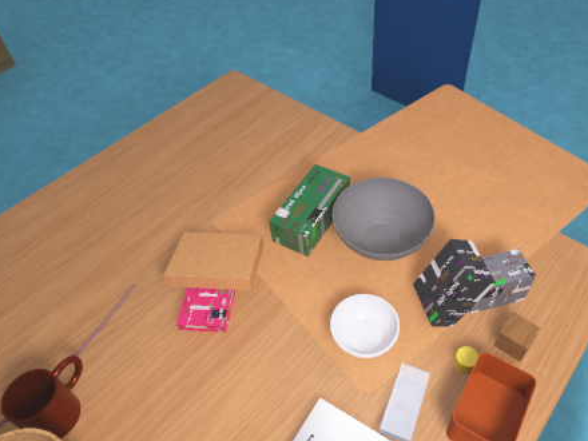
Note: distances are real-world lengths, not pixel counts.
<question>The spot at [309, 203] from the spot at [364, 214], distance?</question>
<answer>10cm</answer>
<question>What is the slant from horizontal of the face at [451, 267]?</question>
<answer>64°</answer>
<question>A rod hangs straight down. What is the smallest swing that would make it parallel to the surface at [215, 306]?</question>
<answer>90°</answer>
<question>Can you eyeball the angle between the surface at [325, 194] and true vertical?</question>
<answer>89°</answer>
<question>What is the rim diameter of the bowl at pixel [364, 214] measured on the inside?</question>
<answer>17cm</answer>
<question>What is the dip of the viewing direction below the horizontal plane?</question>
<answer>50°</answer>
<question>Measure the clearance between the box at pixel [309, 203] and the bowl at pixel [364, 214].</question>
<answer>1cm</answer>
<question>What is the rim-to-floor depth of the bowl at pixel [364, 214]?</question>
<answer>7cm</answer>
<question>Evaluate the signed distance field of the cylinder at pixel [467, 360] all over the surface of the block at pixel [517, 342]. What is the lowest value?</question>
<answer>4cm</answer>
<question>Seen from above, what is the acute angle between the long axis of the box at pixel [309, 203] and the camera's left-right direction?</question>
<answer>58°</answer>
